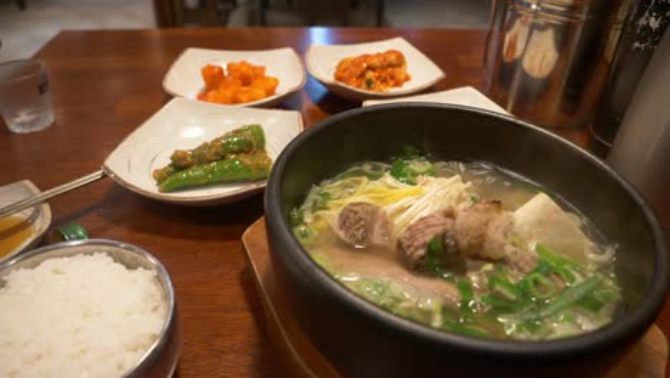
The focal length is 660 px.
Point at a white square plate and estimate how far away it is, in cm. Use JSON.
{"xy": [189, 136], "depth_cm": 44.4}
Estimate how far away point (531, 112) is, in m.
0.48
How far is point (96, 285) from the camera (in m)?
0.30
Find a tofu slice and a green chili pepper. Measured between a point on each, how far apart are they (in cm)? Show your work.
Tofu slice: pixel (550, 228), depth ≈ 32.5 cm
Green chili pepper: pixel (221, 172), depth ≈ 38.8 cm
Offset across the image ≈ 17.6 cm
Depth offset = 38.8 - 32.5 = 6.3 cm
Straight-line distance = √(offset across the image² + depth offset²) = √(17.6² + 6.3²) = 18.7 cm
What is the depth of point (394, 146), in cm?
35.9
